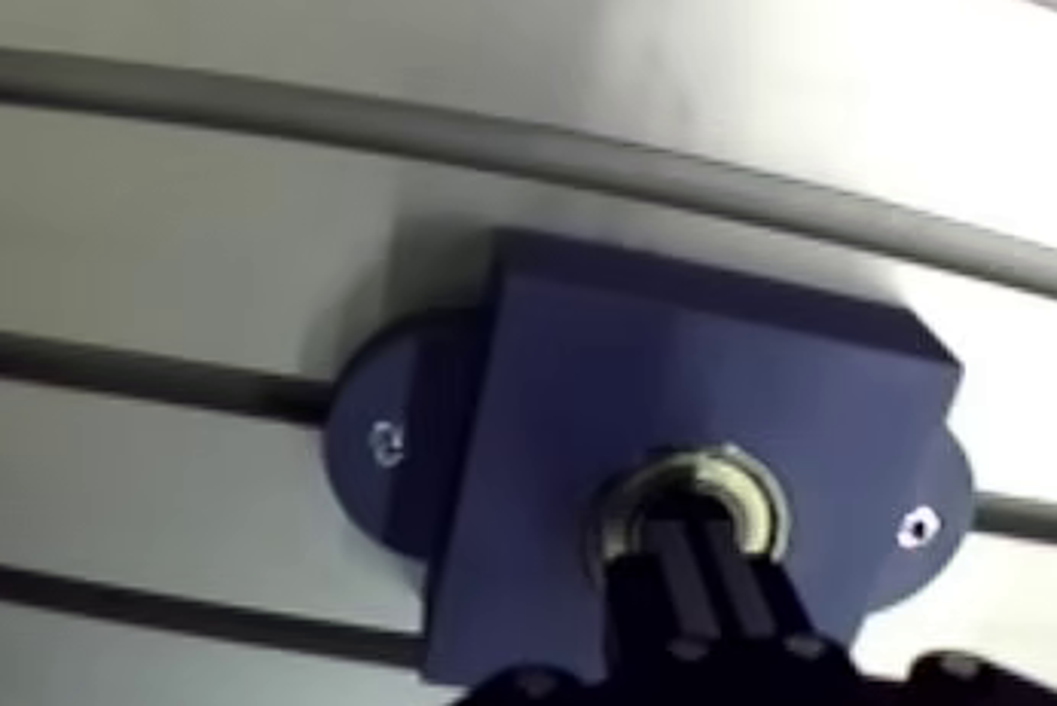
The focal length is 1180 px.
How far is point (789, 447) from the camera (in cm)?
18.0
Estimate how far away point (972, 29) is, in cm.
17.2
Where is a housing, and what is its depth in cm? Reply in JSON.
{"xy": [554, 420], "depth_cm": 17.7}
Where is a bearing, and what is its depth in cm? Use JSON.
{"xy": [698, 505], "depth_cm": 17.7}
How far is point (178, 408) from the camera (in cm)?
20.3
